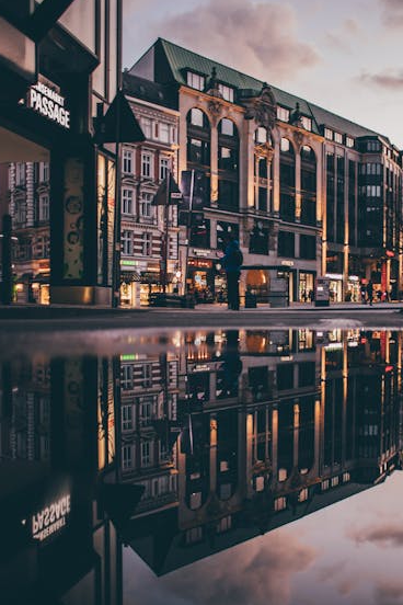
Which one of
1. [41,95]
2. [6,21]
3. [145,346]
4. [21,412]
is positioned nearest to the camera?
[21,412]

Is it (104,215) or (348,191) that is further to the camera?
(348,191)

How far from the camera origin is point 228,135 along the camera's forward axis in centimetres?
5338

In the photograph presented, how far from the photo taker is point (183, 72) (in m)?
50.1

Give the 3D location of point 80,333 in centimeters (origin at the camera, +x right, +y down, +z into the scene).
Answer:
(-132, 34, 697)

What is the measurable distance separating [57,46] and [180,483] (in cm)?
1897

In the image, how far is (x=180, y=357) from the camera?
4.45m

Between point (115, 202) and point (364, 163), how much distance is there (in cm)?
5820

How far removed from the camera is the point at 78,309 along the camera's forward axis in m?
13.0

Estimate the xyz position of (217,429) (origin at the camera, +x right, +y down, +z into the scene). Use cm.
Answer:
(5, 38, 190)

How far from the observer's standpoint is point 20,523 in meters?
1.04

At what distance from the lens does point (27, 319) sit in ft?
33.8

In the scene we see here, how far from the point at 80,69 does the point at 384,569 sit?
20957 millimetres

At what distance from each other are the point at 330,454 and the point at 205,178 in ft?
166

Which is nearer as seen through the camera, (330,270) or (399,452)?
(399,452)

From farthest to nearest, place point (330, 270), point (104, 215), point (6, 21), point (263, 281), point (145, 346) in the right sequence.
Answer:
point (330, 270) → point (263, 281) → point (104, 215) → point (6, 21) → point (145, 346)

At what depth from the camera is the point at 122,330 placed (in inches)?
314

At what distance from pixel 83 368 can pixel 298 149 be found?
60.7m

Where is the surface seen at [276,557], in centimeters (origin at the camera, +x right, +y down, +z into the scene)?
(11, 36, 87)

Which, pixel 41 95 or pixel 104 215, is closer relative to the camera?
pixel 41 95

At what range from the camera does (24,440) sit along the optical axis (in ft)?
5.78

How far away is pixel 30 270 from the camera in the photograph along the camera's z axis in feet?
150

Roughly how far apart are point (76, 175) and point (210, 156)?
31.9 m
